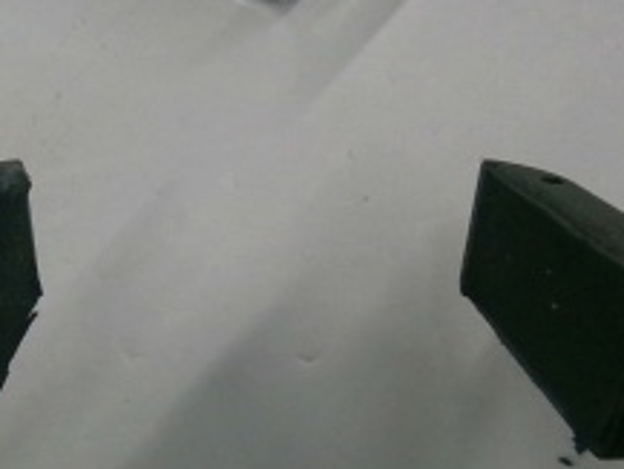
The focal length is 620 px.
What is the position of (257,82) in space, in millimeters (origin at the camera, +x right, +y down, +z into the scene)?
(-14, -39, 158)

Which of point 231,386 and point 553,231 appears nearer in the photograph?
point 553,231

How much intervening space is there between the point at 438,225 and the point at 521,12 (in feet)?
0.20

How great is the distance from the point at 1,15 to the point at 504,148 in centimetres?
16.2

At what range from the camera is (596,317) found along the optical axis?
8.1 cm

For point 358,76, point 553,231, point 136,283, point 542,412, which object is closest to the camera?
point 553,231

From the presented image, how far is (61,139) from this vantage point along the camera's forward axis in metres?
0.16

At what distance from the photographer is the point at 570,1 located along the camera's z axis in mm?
156

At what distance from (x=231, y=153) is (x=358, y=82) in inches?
1.38

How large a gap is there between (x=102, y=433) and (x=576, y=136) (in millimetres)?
113

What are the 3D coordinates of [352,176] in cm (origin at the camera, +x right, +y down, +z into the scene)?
(0.8, -1.3, 13.9)

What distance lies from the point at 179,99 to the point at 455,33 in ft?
0.23

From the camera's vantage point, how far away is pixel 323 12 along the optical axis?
0.17 metres

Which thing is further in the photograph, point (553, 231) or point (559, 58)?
point (559, 58)

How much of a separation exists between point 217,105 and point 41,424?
86 mm

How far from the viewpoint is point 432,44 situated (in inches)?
6.12

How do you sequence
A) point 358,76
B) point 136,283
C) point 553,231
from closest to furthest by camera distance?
point 553,231
point 136,283
point 358,76

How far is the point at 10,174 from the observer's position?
0.10 meters

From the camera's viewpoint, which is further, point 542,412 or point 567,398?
point 542,412

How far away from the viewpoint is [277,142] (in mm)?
147

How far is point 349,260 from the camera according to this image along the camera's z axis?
129 mm

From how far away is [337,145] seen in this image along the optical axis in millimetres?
144

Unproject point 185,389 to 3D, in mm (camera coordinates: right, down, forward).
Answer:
(-25, 30, 119)
